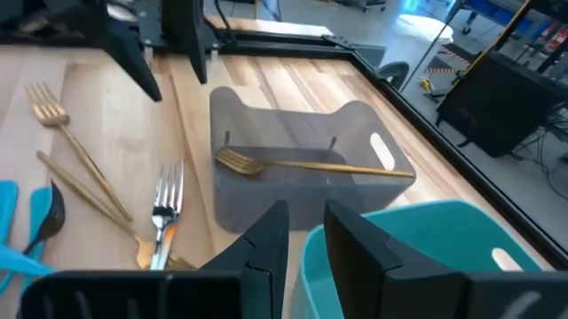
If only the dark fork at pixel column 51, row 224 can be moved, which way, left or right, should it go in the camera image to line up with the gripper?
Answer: Right
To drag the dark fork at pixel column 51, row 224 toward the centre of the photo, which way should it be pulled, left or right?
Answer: Right
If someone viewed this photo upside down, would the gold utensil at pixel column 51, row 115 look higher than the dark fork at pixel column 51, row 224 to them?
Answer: No
